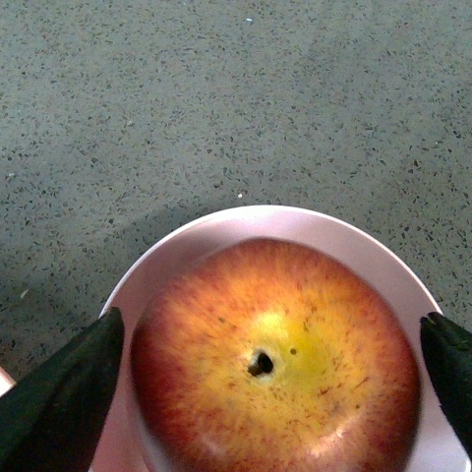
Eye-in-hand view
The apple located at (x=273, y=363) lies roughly 0.02 metres from the fingertips.
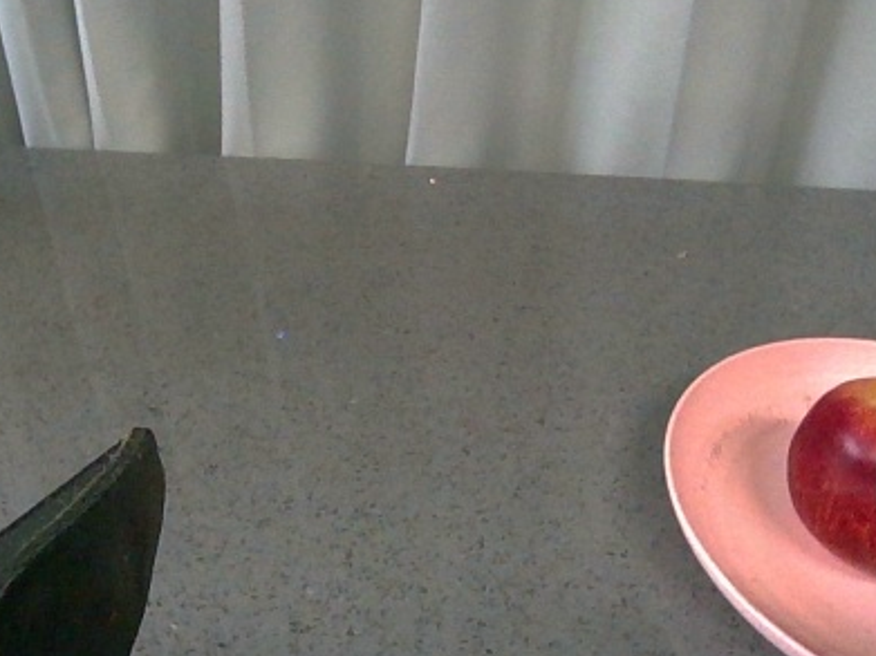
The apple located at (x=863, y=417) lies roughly 0.31 metres from the fingertips.
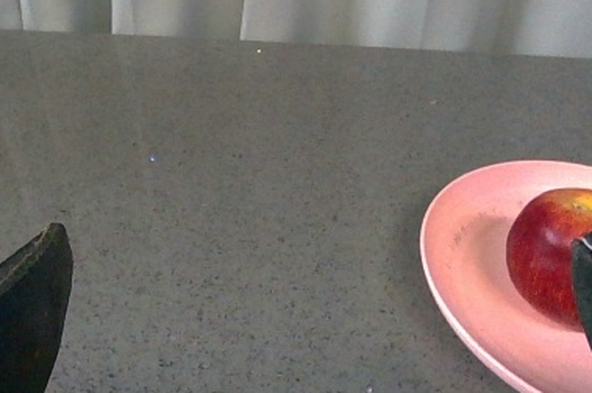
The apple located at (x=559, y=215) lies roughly 0.31 metres from the fingertips.
